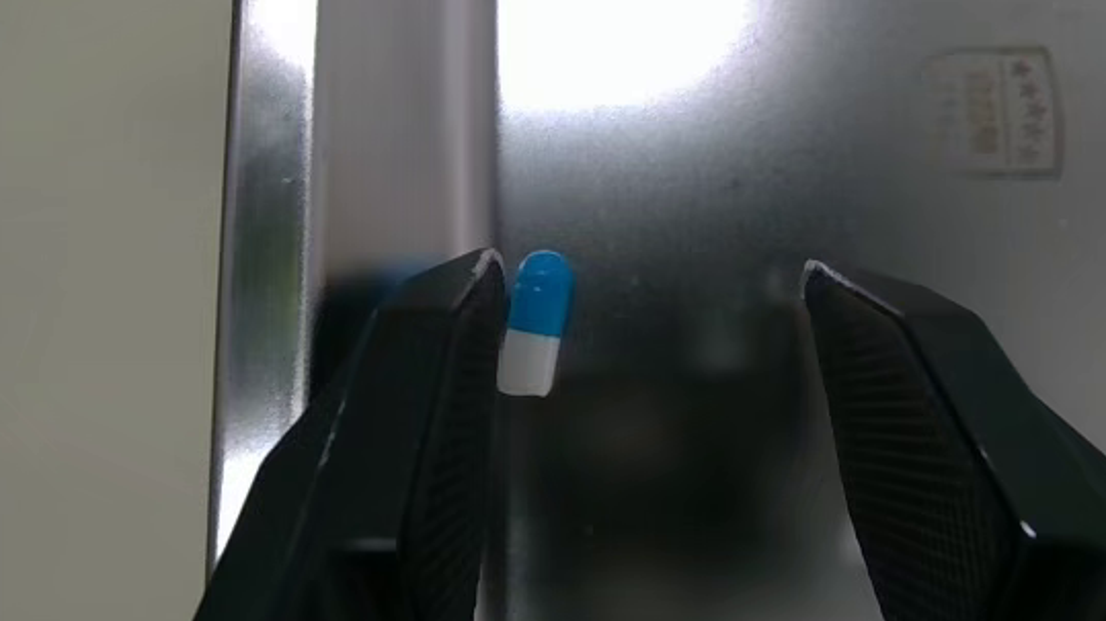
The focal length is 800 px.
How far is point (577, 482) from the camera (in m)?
0.11
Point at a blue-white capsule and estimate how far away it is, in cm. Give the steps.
Pixel: (544, 279)
Opposite edges: (524, 394), (549, 251)
Size in the image = sqrt((549 - 524)^2 + (394 - 251)^2) = 145 px
True size ≈ 2.0 cm
Distance = focal length * true size / size in the image = 800 * 2.0 / 145 = 11.0 cm
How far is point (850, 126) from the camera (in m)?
0.12
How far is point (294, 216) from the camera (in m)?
0.08
